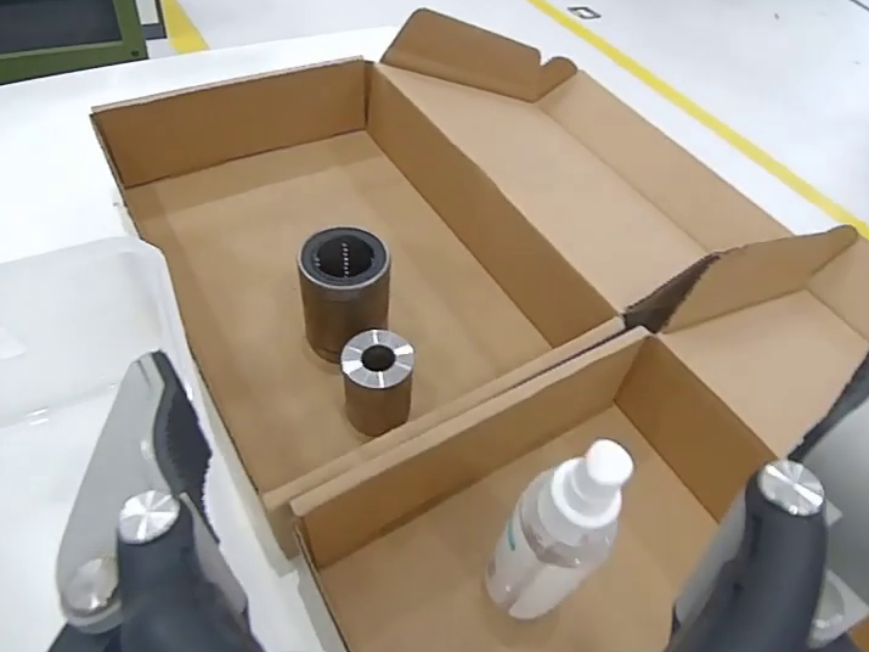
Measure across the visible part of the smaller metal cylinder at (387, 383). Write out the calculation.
Real size ≈ 3.4 cm
Endpoints: (344, 383), (411, 383)
Size in pixels = 411 − 344 = 67 px
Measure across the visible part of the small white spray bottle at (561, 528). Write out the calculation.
Real size ≈ 4.1 cm
Endpoints: (524, 490), (599, 566)
Size in pixels = √((599 − 524)² + (566 − 490)²) = 107 px
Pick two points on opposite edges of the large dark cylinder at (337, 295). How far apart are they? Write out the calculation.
Real size ≈ 4.7 cm
Endpoints: (302, 295), (388, 295)
Size in pixels = 388 − 302 = 86 px
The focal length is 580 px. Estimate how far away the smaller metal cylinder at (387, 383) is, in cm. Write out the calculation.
Distance = focal length × real size ÷ size in pixels = 580 × 3.4 ÷ 67 = 29.4 cm
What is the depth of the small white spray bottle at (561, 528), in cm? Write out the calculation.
Distance = focal length × real size ÷ size in pixels = 580 × 4.1 ÷ 107 = 22.2 cm
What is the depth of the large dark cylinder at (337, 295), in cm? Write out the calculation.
Distance = focal length × real size ÷ size in pixels = 580 × 4.7 ÷ 86 = 31.7 cm
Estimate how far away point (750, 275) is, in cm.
35.6
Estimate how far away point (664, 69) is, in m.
2.082
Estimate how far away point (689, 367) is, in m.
0.314
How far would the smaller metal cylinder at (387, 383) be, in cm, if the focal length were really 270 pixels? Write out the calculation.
Distance = focal length × real size ÷ size in pixels = 270 × 3.4 ÷ 67 = 13.7 cm
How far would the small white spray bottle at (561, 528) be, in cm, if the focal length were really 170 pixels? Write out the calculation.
Distance = focal length × real size ÷ size in pixels = 170 × 4.1 ÷ 107 = 6.5 cm
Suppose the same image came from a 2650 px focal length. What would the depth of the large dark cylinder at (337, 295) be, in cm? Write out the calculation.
Distance = focal length × real size ÷ size in pixels = 2650 × 4.7 ÷ 86 = 144.8 cm
